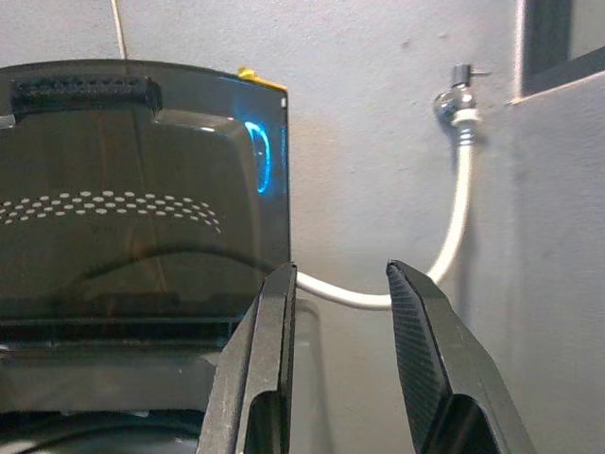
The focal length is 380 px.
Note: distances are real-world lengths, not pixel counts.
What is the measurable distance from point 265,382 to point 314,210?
520 millimetres

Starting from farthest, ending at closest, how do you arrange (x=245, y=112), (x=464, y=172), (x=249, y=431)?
(x=464, y=172) → (x=245, y=112) → (x=249, y=431)

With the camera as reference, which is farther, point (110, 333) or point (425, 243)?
point (425, 243)

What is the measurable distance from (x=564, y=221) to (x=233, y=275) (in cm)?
41.9

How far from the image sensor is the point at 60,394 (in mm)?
419

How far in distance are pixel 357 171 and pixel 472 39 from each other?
0.827 feet

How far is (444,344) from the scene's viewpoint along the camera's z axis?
0.076m

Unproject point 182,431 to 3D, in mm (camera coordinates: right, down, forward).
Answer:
(-135, 237, 432)

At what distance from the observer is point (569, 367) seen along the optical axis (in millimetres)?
478

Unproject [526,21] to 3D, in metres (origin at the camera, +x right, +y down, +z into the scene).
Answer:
(0.319, -0.287, 0.542)

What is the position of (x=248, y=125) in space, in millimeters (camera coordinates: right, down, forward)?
(-56, -101, 399)

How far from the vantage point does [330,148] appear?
584mm

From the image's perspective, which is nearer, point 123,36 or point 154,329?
point 154,329

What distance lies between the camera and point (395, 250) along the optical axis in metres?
0.586

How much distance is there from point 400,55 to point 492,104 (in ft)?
0.501

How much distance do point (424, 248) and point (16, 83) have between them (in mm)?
551

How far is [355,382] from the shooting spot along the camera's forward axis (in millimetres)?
592

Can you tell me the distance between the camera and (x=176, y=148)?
403 millimetres

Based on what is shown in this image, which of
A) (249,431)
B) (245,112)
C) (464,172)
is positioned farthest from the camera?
(464,172)

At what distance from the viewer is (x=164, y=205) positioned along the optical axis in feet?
1.368

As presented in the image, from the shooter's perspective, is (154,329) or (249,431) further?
(154,329)

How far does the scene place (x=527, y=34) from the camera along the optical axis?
541 mm

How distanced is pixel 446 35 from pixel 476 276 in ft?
1.188
